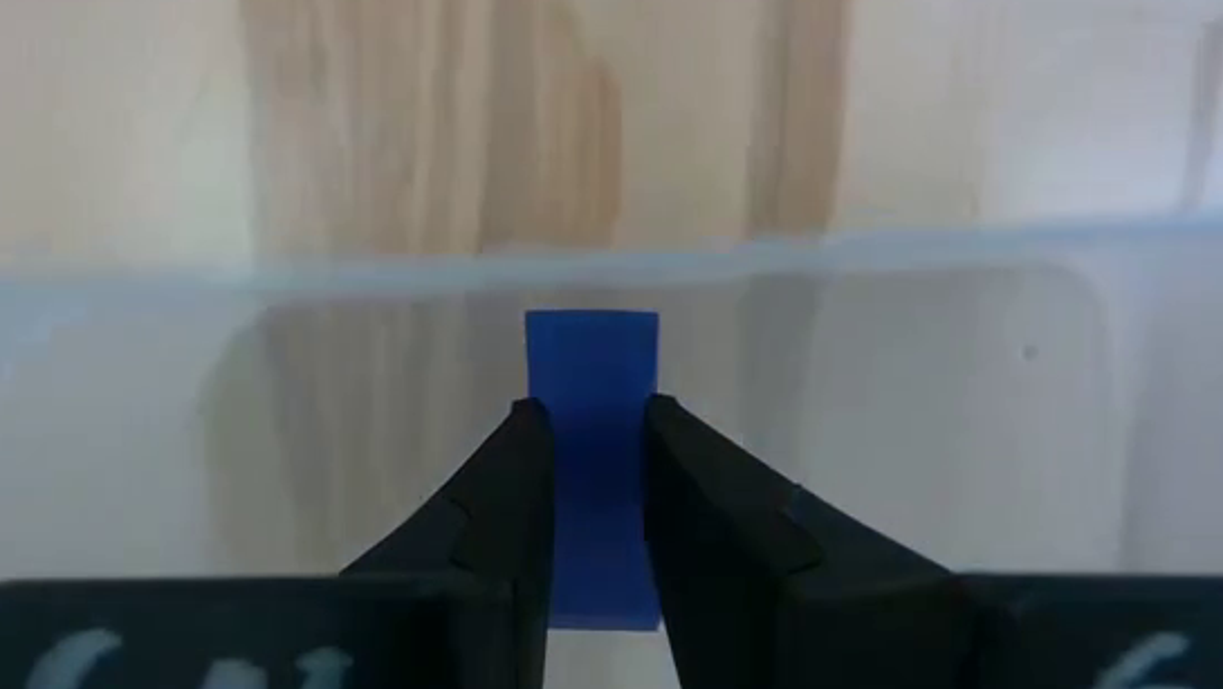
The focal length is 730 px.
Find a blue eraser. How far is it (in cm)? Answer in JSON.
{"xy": [591, 344], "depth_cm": 9.3}
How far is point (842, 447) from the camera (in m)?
0.120
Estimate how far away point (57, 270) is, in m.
0.113
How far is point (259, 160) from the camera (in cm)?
11.3
